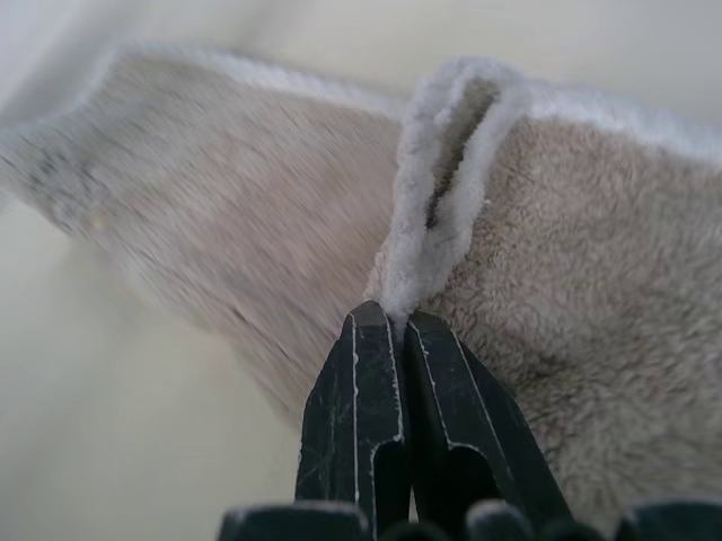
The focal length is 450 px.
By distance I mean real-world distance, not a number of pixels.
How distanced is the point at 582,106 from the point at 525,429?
7.9 cm

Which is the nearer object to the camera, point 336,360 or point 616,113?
point 336,360

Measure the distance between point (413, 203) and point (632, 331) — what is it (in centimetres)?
5.0

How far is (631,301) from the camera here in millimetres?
87

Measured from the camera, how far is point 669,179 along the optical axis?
3.58 inches

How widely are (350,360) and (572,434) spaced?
1.85 inches

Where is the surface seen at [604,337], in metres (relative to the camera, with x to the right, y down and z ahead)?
(0.049, 0.013, 0.087)

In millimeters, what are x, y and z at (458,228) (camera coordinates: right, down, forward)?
(23, -9, 100)

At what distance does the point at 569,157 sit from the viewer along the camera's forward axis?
0.333ft

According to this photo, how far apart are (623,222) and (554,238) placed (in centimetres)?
1.4

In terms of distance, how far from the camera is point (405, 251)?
0.092m

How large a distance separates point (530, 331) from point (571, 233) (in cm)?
2.3

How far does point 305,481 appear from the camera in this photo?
0.186ft

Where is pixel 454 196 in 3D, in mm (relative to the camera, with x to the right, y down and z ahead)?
(22, -17, 101)

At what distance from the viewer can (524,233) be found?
10.0 centimetres

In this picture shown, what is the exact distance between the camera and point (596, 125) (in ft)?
0.333

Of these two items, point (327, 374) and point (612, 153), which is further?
point (612, 153)

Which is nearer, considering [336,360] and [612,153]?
[336,360]

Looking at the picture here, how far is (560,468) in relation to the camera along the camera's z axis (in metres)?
0.085

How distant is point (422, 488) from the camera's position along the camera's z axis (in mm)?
65

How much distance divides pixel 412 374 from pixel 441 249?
1.35 inches
